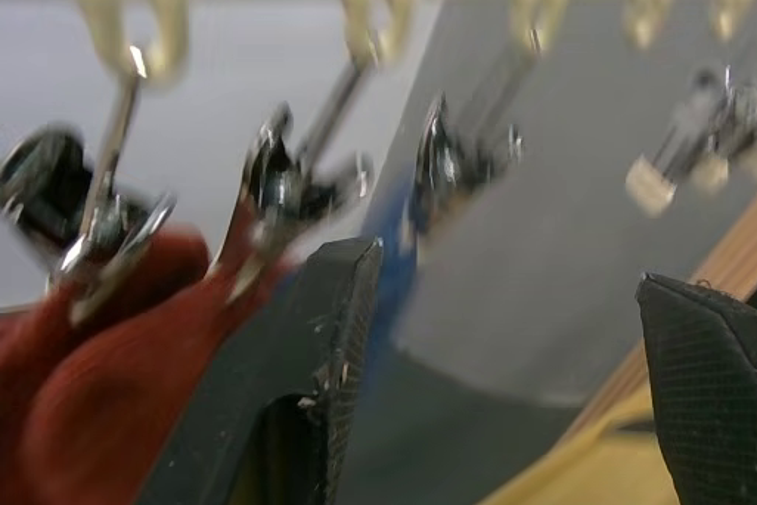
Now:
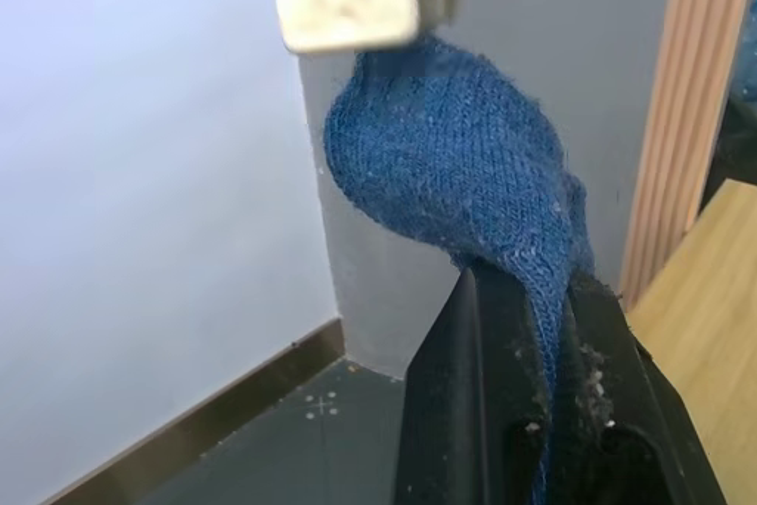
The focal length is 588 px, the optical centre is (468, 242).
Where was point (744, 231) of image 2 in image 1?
hidden
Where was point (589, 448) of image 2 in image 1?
on the gripper
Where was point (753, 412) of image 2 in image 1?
hidden
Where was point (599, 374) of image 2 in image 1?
on the gripper
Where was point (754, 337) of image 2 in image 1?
hidden
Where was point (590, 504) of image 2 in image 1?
on the gripper
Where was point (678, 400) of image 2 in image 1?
on the gripper
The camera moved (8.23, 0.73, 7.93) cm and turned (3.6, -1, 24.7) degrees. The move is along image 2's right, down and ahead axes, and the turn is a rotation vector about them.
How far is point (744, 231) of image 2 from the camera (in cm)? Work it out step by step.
Match in image 1: hidden, so can't triangulate
Estimated depth ≈ 40.4 cm
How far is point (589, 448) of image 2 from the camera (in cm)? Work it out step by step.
Match in image 1: it moves with the camera, so can't triangulate
Estimated depth ≈ 6.5 cm
